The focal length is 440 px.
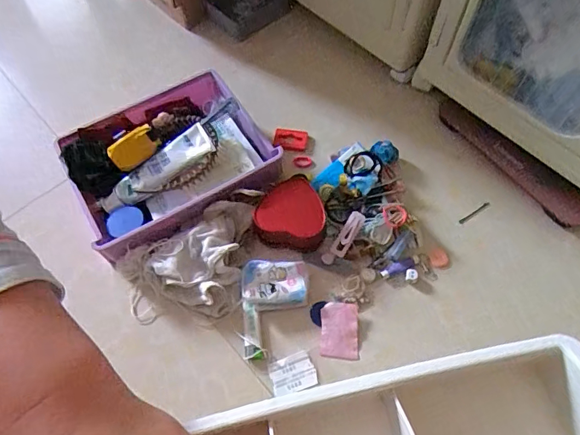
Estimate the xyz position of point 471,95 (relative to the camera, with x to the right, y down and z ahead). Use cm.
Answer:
(25.8, -17.4, 62.7)

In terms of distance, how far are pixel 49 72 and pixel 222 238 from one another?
95.1cm

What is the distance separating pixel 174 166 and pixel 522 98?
0.46 meters

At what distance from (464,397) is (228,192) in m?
0.37

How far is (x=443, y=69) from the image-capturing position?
63.6 centimetres

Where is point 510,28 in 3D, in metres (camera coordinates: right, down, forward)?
(0.263, -0.226, 0.526)

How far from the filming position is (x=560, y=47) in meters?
0.50

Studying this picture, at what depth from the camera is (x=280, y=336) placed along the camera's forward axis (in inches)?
21.34

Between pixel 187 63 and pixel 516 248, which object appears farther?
pixel 187 63

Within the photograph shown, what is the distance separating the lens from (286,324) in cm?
54.4

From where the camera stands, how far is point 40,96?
4.161 ft

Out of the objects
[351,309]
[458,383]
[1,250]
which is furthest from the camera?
[351,309]

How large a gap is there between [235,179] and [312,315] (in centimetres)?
19.6

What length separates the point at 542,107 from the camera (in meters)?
0.55

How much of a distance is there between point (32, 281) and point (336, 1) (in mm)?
773

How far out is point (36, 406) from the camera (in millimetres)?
195

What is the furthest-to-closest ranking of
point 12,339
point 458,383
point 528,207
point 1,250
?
point 528,207 > point 458,383 > point 1,250 > point 12,339

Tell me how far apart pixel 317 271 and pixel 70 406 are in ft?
1.26

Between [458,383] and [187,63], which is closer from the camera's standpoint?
[458,383]

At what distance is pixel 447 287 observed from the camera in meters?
0.56

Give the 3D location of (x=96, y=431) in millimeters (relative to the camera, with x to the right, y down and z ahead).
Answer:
(-89, 98, 202)

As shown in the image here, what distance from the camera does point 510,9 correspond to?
513mm

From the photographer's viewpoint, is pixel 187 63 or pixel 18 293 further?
pixel 187 63
